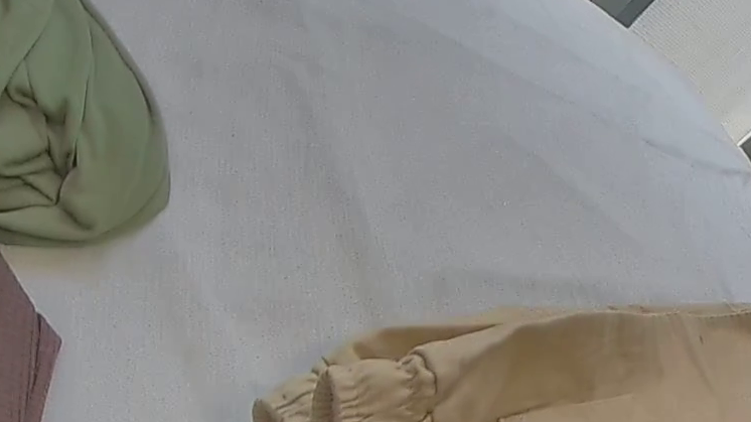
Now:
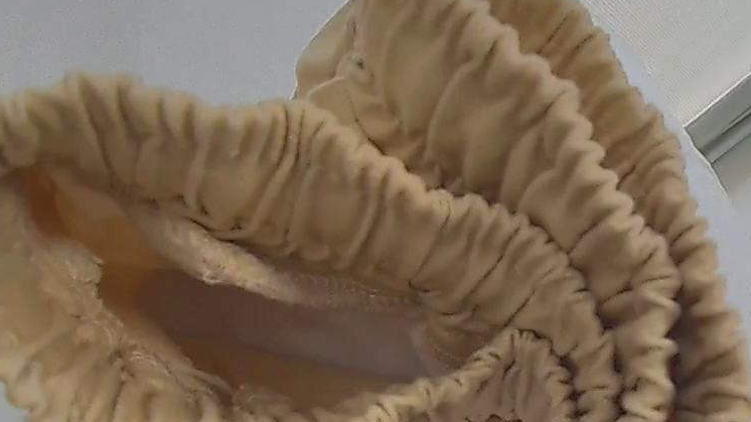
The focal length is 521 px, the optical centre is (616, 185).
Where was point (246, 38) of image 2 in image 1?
[405, 105]
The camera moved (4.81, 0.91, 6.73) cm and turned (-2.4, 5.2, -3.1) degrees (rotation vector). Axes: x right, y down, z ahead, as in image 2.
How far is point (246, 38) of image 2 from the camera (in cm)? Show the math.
Match in image 1: (405, 105)
Lens distortion: too large to triangulate
Depth ≈ 27.4 cm
